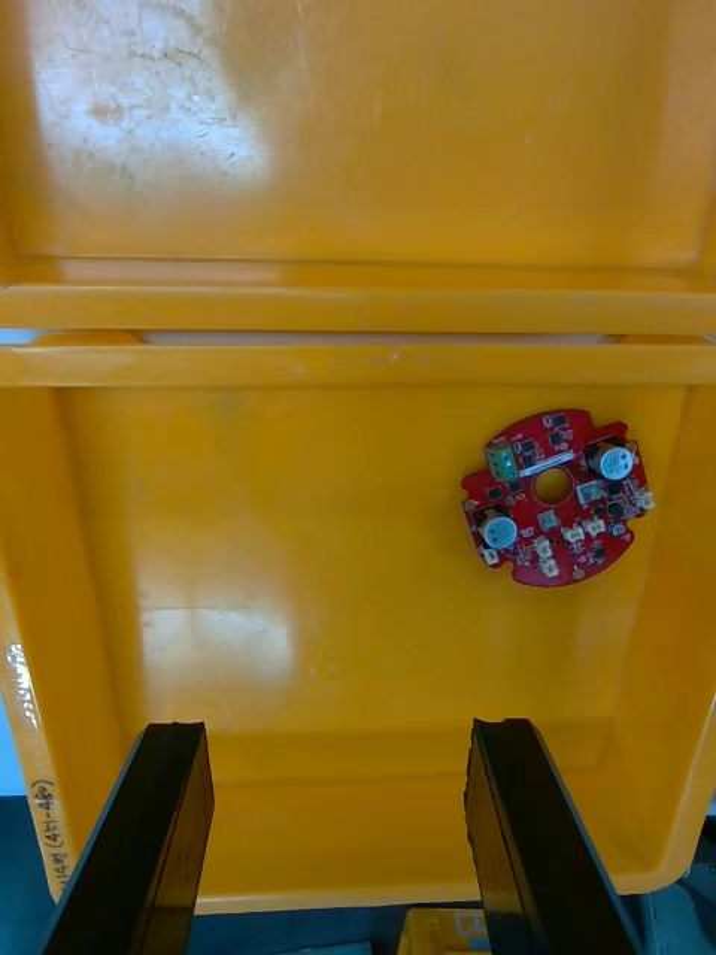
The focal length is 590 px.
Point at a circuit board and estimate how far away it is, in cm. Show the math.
Pixel: (557, 496)
Endpoints: (469, 523), (644, 473)
Apparent size = √((644 − 469)² + (523 − 473)²) = 182 px
Real size ≈ 9.1 cm
Distance from the camera = focal length × real size / apparent size = 590 × 9.1 / 182 = 29.5 cm
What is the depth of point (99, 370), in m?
0.202
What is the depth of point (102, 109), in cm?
22.8
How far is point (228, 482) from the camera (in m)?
0.290
